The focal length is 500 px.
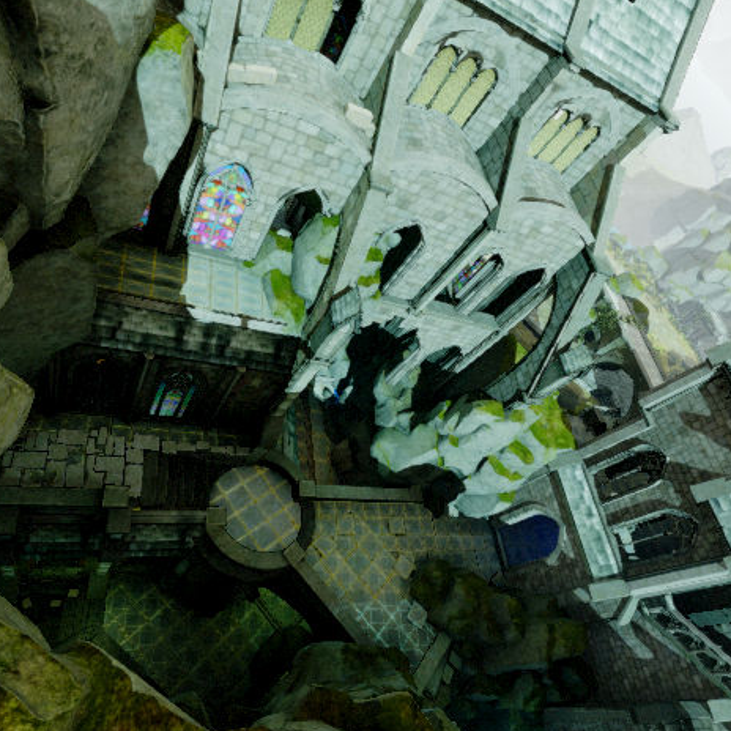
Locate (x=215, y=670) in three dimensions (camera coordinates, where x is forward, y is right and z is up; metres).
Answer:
(27.75, -8.41, -16.99)

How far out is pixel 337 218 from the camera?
19.8 metres

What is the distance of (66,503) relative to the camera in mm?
19662

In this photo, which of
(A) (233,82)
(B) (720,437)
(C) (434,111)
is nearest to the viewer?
(A) (233,82)

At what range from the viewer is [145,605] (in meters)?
27.7

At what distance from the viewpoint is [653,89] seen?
21.2 meters

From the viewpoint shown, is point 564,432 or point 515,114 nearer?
point 515,114

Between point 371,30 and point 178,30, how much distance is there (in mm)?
9048

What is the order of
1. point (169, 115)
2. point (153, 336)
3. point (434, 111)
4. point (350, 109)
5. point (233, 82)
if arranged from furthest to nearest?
point (434, 111) > point (153, 336) > point (350, 109) > point (233, 82) > point (169, 115)

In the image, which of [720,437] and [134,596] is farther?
[134,596]

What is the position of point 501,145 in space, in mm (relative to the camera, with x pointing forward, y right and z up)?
(21008, 5600, 9063)

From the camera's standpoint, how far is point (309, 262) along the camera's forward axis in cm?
2003

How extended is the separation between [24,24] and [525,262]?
2071 cm

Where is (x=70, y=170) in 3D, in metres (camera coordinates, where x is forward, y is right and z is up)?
(10.14, -5.98, 3.93)

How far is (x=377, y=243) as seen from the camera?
70.2ft

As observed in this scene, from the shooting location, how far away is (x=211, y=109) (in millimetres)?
15015

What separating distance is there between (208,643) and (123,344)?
19.1 meters

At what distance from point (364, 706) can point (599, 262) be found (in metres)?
20.0

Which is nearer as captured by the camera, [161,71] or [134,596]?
[161,71]

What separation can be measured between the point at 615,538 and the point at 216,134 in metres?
26.0

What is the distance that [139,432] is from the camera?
23151mm

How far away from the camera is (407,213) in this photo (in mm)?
20406

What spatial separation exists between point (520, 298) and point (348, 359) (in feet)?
57.0
